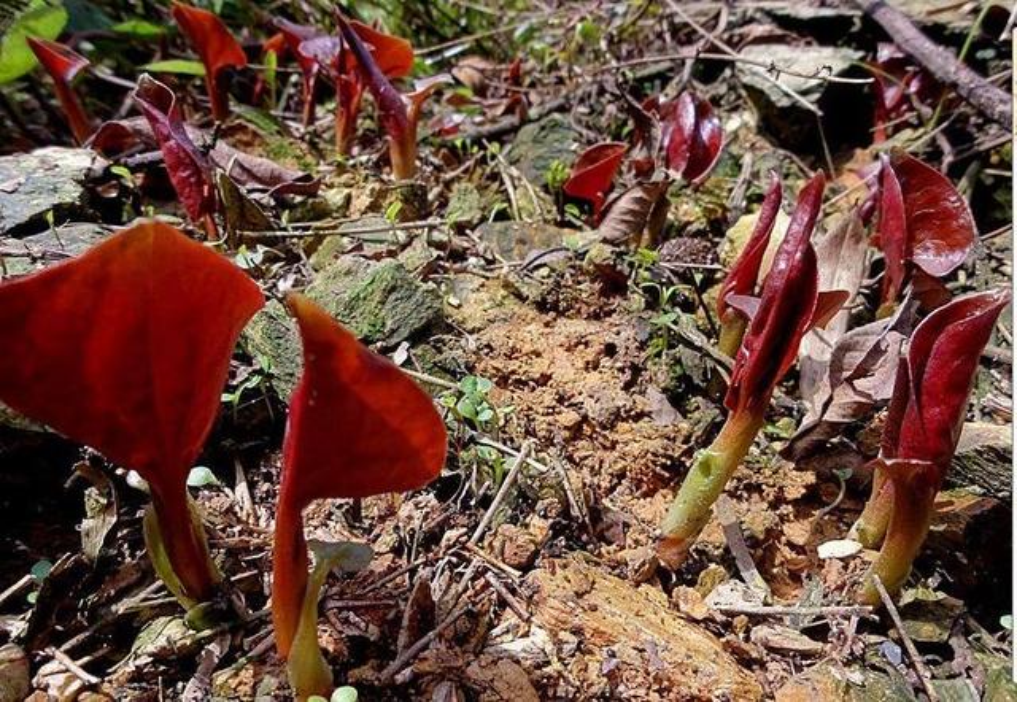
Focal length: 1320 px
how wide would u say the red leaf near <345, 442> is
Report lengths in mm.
37 mm
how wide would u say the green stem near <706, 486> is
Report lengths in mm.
11 mm
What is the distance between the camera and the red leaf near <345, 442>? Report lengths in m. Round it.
The depth is 0.31 m.
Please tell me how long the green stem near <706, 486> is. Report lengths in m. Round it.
Roughly 0.05 m.
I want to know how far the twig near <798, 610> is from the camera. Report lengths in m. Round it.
0.40 m or so.
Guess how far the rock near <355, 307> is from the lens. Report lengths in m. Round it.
It's about 0.45 m away.
